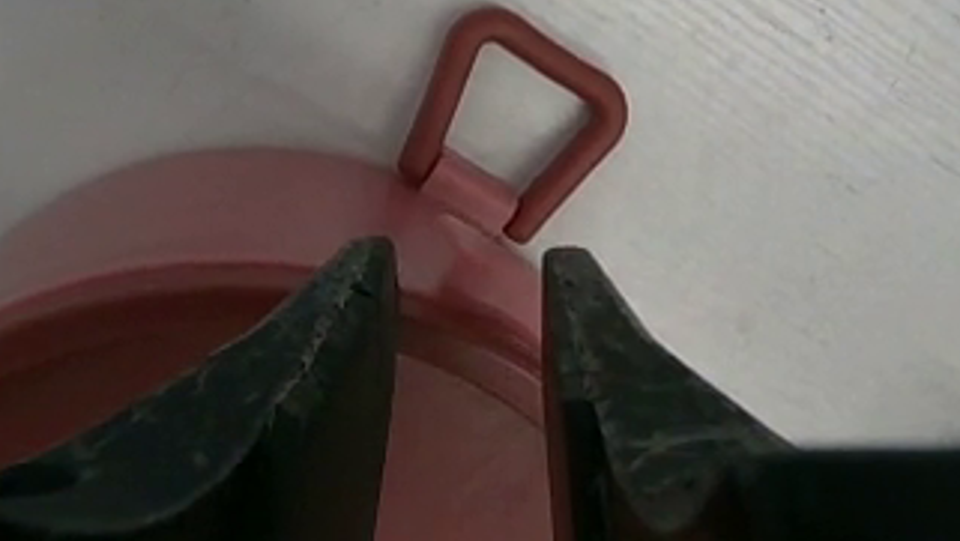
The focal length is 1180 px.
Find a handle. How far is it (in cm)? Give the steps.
Position in the image: (441, 171)
Edge pixels: (432, 77), (584, 178)
Size in the image = sqrt((584 - 432)**2 + (178 - 77)**2) = 182 px
Real size ~ 3.6 cm
Depth = focal length * real size / size in the image = 1180 * 3.6 / 182 = 23.3 cm
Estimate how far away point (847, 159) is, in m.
0.243
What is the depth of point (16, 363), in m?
0.157
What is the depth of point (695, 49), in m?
0.233
